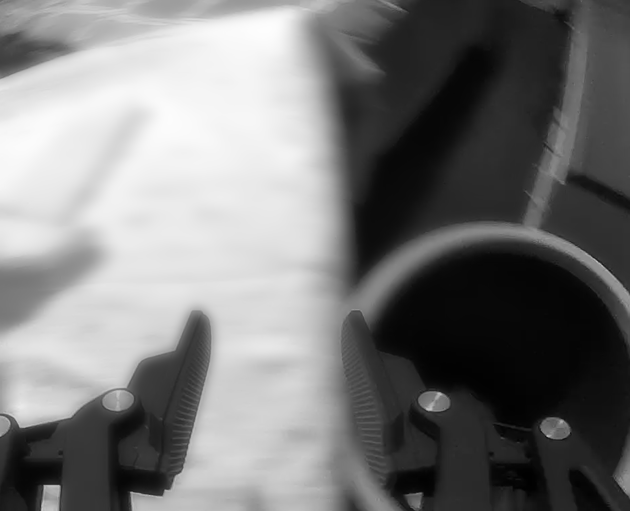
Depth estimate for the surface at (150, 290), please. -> 21.8 cm
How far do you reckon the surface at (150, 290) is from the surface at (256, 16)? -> 29.6 cm
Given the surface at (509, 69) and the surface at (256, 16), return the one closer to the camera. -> the surface at (256, 16)
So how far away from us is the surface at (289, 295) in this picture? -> 21.1 cm
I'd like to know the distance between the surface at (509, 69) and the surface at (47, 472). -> 212.4 cm
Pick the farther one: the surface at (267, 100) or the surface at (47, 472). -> the surface at (267, 100)
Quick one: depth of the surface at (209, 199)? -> 25.3 cm
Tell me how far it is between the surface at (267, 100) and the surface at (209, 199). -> 10.0 cm
